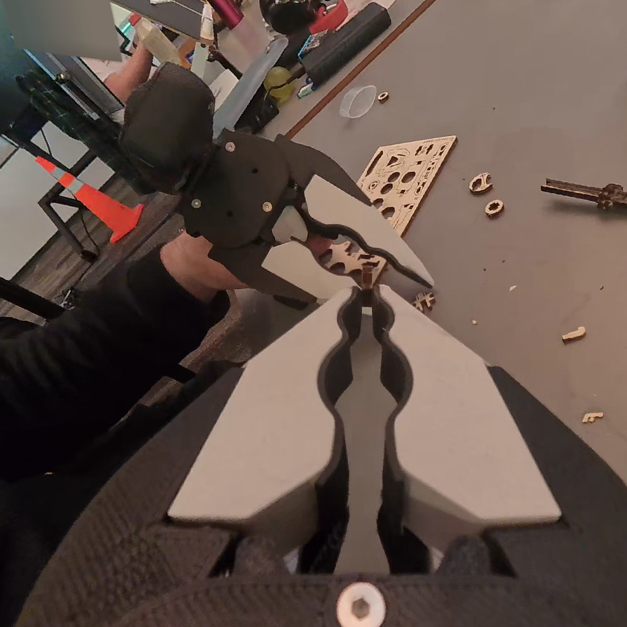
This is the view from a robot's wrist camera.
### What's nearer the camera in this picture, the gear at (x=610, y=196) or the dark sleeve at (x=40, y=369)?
The gear.

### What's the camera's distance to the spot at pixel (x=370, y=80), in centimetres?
50.4 cm.

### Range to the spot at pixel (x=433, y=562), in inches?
7.0 in.

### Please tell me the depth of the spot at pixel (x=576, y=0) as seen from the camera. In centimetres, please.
33.1 cm.

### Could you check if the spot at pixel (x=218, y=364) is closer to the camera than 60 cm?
Yes.

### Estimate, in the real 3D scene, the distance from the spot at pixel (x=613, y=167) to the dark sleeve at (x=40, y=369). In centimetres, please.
44.4 cm.

